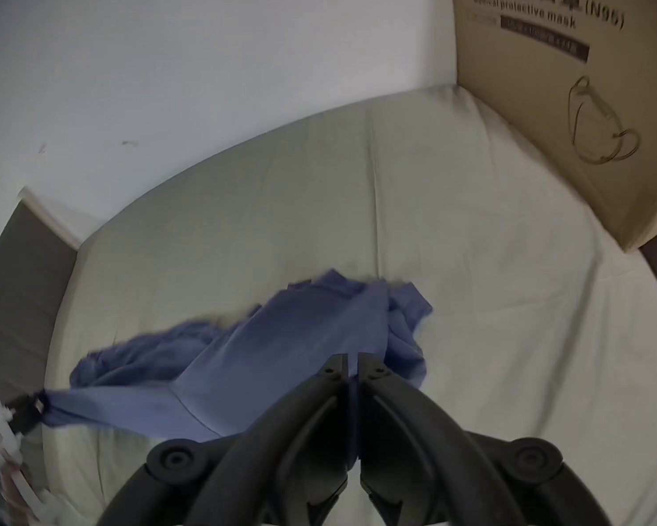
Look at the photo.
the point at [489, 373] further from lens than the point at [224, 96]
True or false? false
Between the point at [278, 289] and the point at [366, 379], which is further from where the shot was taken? point at [278, 289]
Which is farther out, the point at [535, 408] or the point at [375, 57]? point at [375, 57]
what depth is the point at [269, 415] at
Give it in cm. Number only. 6.8
